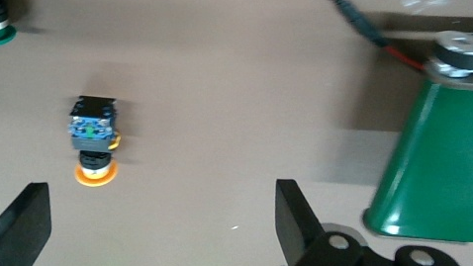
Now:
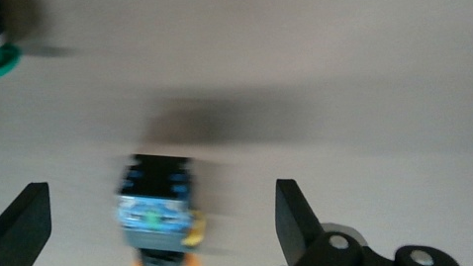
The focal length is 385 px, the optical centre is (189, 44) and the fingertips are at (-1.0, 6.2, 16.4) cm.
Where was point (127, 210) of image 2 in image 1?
[73, 125]
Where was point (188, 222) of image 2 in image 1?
[110, 133]
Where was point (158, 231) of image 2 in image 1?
[92, 139]
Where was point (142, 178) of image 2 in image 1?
[84, 107]
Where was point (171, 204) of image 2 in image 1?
[100, 121]
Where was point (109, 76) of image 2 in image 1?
[68, 47]
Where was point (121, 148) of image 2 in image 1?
[72, 91]
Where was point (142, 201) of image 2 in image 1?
[83, 119]
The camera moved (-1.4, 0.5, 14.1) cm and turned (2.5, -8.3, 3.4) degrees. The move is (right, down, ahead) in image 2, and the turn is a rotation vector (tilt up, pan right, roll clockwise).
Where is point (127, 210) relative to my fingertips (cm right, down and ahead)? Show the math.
Match in image 1: (73, 125)
Lens distortion: small
Without the rotation = (73, 125) rotated by (-2.5, 8.3, -3.4) degrees = (136, 145)
Shift in y = 145 − 210 = -65 px
Pixels from centre = 145 − 44 = 101 px
Depth = (focal length × move down − pixels from centre × move ahead) ÷ shift = (385 × 0.5 − 101 × 14.1) ÷ (-65) = (192.5 − 1424.1) ÷ (-65) = -1231.6 ÷ (-65) = 18.9 cm
Right of the camera = (x − centre x) × depth ÷ focal length = (127 − 189) × 18.9 ÷ 385 = -3.0 cm
Down from the camera = (y − centre y) × depth ÷ focal length = (210 − 44) × 18.9 ÷ 385 = 8.1 cm
Offset = (right, down, depth) − fingertips = (-3.0, 8.1, 18.9) − (-1.0, 6.2, 16.4) = (-2.0, 1.9, 2.5) cm
Between the fingers? no
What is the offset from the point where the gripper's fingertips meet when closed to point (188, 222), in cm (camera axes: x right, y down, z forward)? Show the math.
Match in image 1: (110, 133)
Lens distortion: small
Without the rotation = (110, 133) rotated by (-2.5, 8.3, -3.4) degrees = (172, 152)
Shift in y = 152 − 222 = -70 px
Pixels from centre = 152 − 44 = 108 px
Depth = (focal length × move down − pixels from centre × move ahead) ÷ shift = (385 × 0.5 − 108 × 14.1) ÷ (-70) = (192.5 − 1522.8) ÷ (-70) = -1330.3 ÷ (-70) = 19.0 cm
Right of the camera = (x − centre x) × depth ÷ focal length = (188 − 189) × 19.0 ÷ 385 = 0.0 cm
Down from the camera = (y − centre y) × depth ÷ focal length = (222 − 44) × 19.0 ÷ 385 = 8.8 cm
Offset = (right, down, depth) − fingertips = (0.0, 8.8, 19.0) − (-1.0, 6.2, 16.4) = (1.0, 2.6, 2.6) cm
Between the fingers? no
